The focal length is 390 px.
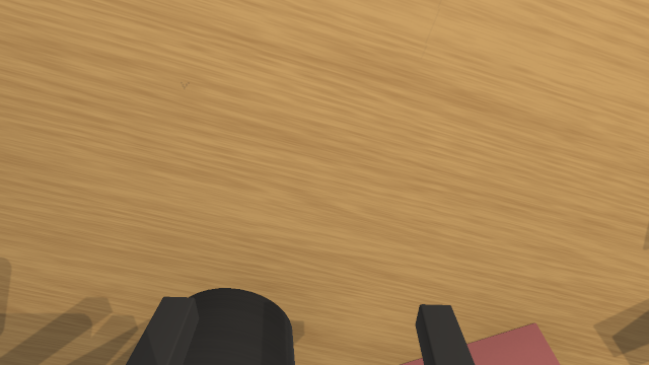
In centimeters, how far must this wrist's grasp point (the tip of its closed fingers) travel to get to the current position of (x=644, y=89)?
12.5

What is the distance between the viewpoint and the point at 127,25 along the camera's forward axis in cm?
11.1

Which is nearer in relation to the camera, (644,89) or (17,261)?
(644,89)

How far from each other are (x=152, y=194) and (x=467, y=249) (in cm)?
12.2

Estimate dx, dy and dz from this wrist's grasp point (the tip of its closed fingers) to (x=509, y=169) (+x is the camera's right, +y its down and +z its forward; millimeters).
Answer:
(70, -41, 26)

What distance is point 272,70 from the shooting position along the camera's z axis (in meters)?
0.117

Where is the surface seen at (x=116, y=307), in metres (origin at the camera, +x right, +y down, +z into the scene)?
(-0.092, 0.055, 0.169)

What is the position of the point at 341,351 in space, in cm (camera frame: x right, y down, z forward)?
(0.8, 8.1, 18.5)

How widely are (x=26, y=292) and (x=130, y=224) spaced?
64 mm

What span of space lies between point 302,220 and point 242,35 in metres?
0.068

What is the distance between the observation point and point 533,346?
0.546 ft

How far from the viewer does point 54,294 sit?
0.165 m

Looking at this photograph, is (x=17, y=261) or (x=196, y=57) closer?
(x=196, y=57)

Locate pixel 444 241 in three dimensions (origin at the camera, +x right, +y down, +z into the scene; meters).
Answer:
(0.047, 0.023, 0.151)

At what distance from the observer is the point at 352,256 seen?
155mm

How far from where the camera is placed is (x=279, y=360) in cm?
14.4

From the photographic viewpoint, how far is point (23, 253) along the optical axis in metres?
0.154

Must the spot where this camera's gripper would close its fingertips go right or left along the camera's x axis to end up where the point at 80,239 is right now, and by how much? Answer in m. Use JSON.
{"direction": "left", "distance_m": 0.090}

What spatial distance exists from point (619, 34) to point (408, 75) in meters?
0.061

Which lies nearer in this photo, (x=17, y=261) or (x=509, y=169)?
(x=509, y=169)

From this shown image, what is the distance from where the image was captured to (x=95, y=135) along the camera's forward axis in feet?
0.420

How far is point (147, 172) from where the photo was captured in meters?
0.135

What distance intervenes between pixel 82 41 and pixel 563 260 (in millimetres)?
188

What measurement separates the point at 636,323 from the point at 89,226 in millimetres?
238
